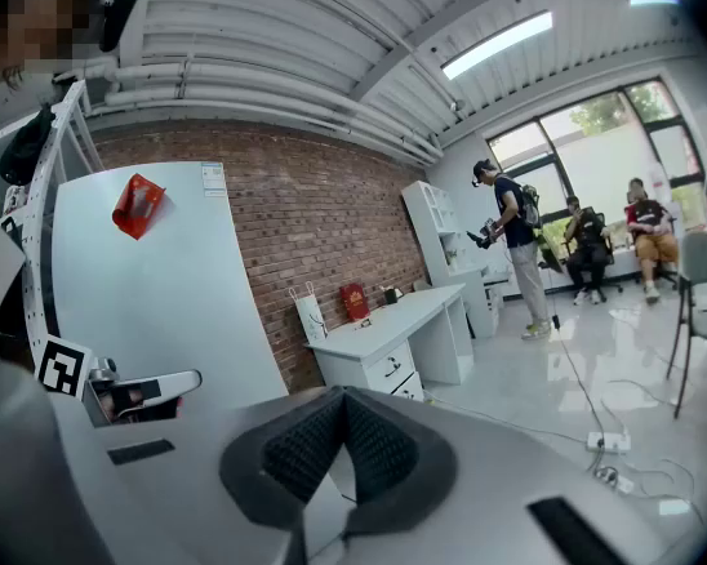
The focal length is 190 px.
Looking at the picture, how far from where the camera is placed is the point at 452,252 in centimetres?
237.3

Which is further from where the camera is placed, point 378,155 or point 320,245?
point 378,155

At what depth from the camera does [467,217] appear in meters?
2.707

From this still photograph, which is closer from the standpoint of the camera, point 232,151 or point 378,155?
point 232,151

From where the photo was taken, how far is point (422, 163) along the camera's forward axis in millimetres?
2749

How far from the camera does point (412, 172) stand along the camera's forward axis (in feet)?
8.920

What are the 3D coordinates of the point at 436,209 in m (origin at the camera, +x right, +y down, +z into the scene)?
(0.990, -0.872, 2.176)

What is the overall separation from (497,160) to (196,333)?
378.5 centimetres

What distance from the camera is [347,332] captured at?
3.709 ft

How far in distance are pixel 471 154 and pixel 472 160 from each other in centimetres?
10.6

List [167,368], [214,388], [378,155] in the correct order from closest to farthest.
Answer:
1. [167,368]
2. [214,388]
3. [378,155]

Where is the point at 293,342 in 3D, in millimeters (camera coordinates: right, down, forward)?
(-367, 367, 1125)

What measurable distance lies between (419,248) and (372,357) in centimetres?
184.9

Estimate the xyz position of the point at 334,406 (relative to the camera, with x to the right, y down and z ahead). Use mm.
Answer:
(-9, 65, 90)

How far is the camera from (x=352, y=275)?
1543 millimetres

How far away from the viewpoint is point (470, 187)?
101.90 inches

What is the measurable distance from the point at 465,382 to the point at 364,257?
131.5cm

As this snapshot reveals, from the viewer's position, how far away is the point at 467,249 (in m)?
2.783

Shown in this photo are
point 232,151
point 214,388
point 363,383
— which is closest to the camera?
point 214,388

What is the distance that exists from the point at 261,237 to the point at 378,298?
1.049m

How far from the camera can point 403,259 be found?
203.6cm

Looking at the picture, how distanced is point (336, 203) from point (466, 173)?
2338 millimetres
